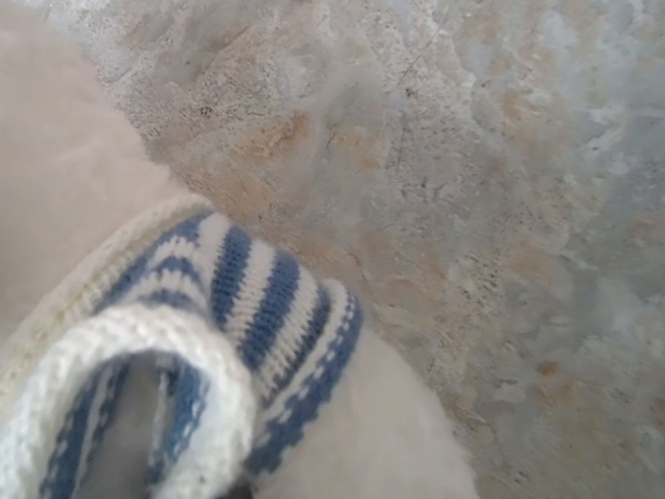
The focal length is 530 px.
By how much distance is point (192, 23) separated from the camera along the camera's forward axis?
245 millimetres

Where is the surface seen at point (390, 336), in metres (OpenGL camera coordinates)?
(0.016, -0.027, -0.192)

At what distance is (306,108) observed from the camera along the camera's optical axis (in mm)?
217

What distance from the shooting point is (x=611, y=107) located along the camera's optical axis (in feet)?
0.609

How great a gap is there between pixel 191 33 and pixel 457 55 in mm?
123

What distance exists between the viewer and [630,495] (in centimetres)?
16.8

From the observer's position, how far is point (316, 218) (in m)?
0.208

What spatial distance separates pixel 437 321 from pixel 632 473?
0.192 feet

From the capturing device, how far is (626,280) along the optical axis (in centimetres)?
17.7

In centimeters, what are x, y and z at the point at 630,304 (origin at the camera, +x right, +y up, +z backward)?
(7.9, -1.3, -17.5)

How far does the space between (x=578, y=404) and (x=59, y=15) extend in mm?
303

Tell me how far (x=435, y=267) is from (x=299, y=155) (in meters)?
0.066

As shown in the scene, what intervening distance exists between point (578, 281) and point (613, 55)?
0.068 metres

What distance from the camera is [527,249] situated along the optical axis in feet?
0.607

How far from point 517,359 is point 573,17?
0.347 feet

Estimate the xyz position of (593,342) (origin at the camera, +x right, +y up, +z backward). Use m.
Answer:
(0.070, -0.024, -0.176)

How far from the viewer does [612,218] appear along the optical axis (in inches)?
7.10

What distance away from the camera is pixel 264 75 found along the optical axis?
0.227 m
